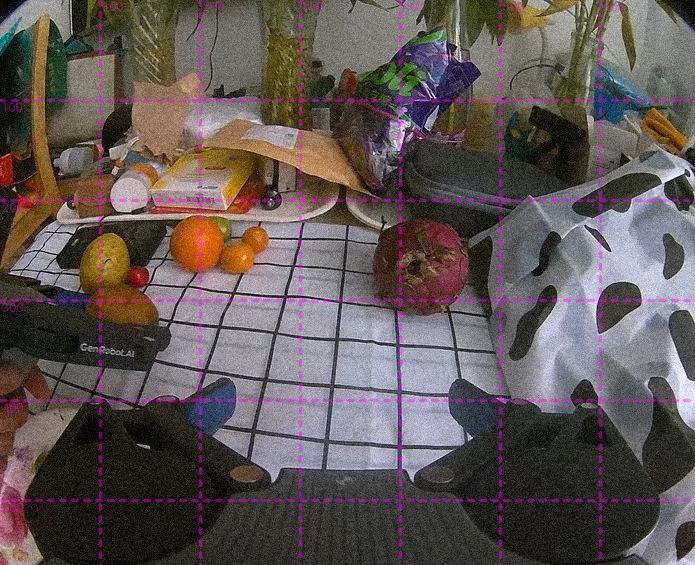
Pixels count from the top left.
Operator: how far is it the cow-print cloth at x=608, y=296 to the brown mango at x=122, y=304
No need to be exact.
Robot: 382 millimeters
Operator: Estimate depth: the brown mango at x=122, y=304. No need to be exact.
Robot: 213 millimeters
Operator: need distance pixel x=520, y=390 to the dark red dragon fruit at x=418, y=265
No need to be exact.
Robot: 119 millimeters
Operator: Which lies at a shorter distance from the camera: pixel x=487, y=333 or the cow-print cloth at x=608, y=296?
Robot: The cow-print cloth at x=608, y=296
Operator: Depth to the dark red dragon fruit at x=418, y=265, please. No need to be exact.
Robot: 223 millimeters
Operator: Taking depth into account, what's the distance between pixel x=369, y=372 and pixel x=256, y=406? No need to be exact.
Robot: 83 millimeters
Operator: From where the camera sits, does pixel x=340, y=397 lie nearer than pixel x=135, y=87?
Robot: Yes
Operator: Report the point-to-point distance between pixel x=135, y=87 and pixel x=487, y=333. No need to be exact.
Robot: 520 millimeters
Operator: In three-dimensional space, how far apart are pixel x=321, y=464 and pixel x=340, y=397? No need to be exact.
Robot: 49 millimeters
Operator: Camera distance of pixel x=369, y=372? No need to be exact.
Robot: 227 millimeters
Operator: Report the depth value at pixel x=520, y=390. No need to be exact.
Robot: 206 millimeters
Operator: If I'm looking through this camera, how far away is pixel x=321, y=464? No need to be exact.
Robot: 180 millimeters
